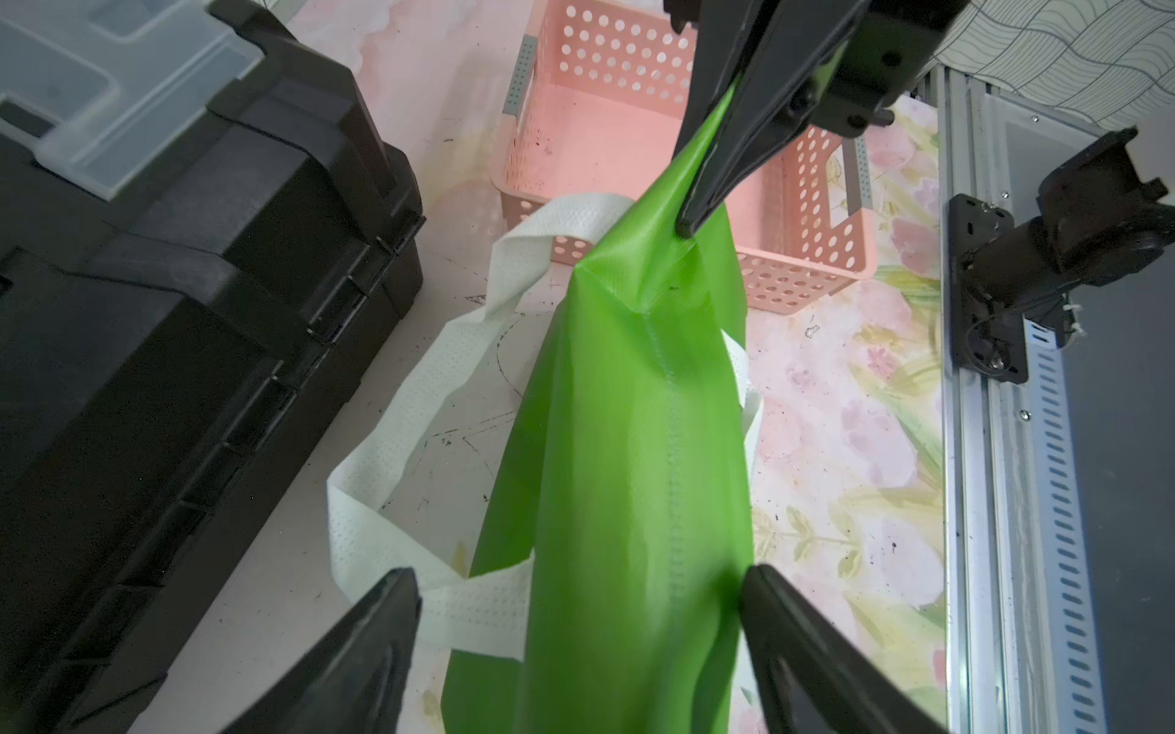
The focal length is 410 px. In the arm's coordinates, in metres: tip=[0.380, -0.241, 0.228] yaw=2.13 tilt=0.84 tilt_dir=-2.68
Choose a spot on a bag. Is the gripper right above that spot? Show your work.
Bag: at (614, 554)
Where the gripper would land: (580, 590)
Gap right in the image ≈ 0.006 m
Gap up in the image ≈ 0.008 m
Image right, in the arm's axes = (cos(yaw), sin(yaw)) = (cos(2.13), sin(2.13)) = (-0.531, 0.848)
Image up, in the arm's axes = (-sin(yaw), cos(yaw)) = (-0.848, -0.531)
Move = gap right × image right + gap up × image up = 0.006 × (-0.531, 0.848) + 0.008 × (-0.848, -0.531) = (-0.010, 0.001) m
Target = tip + move = (0.380, -0.241) + (-0.010, 0.001) = (0.370, -0.240) m
Distance to move = √((-0.010)² + 0.001²) = 0.010 m
Lined up (within 0.02 m)? 0.010 < 0.02, so yes
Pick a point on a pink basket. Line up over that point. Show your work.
Pink basket: at (589, 126)
Where the gripper would land: (580, 590)
Gap right in the image ≈ 0.032 m
Gap up in the image ≈ 0.367 m
Image right, in the arm's axes = (cos(yaw), sin(yaw)) = (cos(2.13), sin(2.13)) = (-0.531, 0.848)
Image up, in the arm's axes = (-sin(yaw), cos(yaw)) = (-0.848, -0.531)
Move = gap right × image right + gap up × image up = 0.032 × (-0.531, 0.848) + 0.367 × (-0.848, -0.531) = (-0.328, -0.168) m
Target = tip + move = (0.380, -0.241) + (-0.328, -0.168) = (0.052, -0.409) m
Distance to move = √((-0.328)² + (-0.168)²) = 0.369 m
Lined up already (within 0.02 m)? 0.369 ≥ 0.02, so no
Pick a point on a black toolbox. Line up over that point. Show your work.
Black toolbox: at (205, 301)
Where the gripper would land: (580, 590)
Gap right in the image ≈ -0.134 m
Gap up in the image ≈ 0.086 m
Image right, in the arm's axes = (cos(yaw), sin(yaw)) = (cos(2.13), sin(2.13)) = (-0.531, 0.848)
Image up, in the arm's axes = (-sin(yaw), cos(yaw)) = (-0.848, -0.531)
Move = gap right × image right + gap up × image up = -0.134 × (-0.531, 0.848) + 0.086 × (-0.848, -0.531) = (-0.002, -0.159) m
Target = tip + move = (0.380, -0.241) + (-0.002, -0.159) = (0.378, -0.400) m
Distance to move = √((-0.002)² + (-0.159)²) = 0.159 m
Lined up already (within 0.02 m)? 0.159 ≥ 0.02, so no
